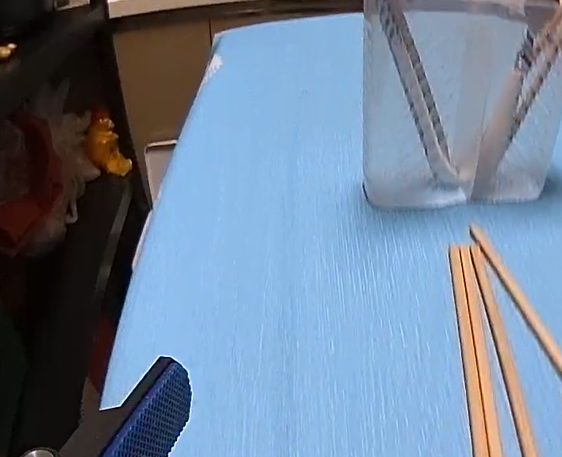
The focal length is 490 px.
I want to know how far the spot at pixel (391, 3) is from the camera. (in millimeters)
258 mm
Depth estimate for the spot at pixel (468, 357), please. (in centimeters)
22.9 cm
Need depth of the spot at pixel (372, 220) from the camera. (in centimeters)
33.1 cm
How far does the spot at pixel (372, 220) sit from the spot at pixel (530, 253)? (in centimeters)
11.0 cm
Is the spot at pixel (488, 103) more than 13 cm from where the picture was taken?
yes
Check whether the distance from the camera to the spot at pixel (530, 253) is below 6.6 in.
no
